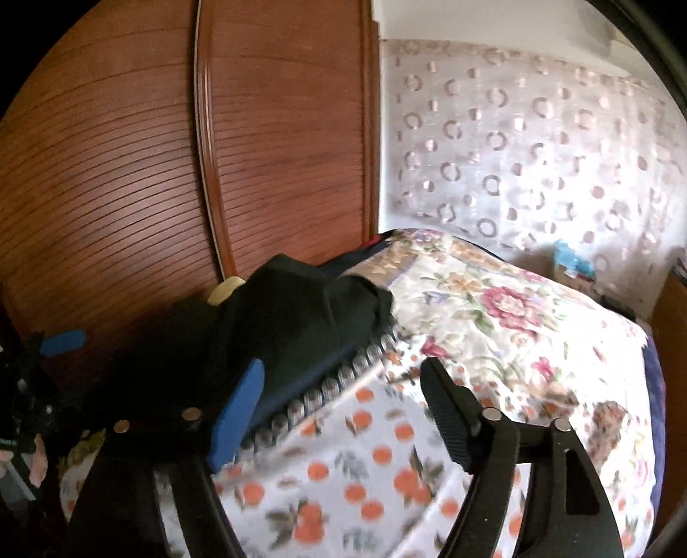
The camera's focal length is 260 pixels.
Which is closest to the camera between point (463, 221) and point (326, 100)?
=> Point (326, 100), by the look of it.
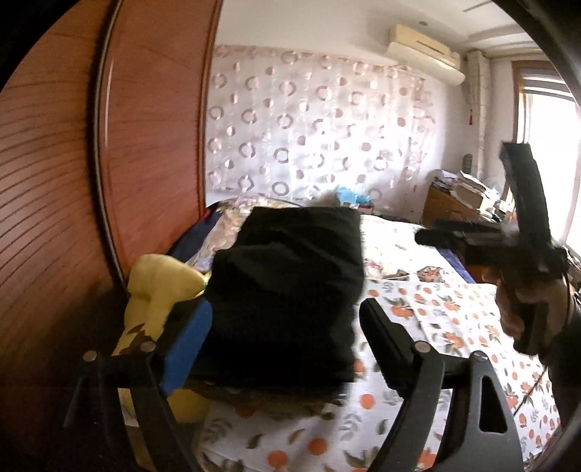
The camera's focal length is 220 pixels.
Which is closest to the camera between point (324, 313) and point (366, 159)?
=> Point (324, 313), by the look of it.
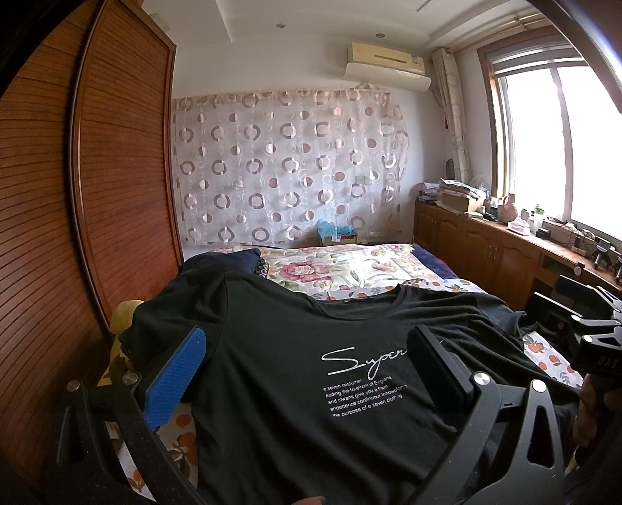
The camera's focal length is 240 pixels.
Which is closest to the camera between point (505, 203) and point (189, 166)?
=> Point (505, 203), by the look of it.
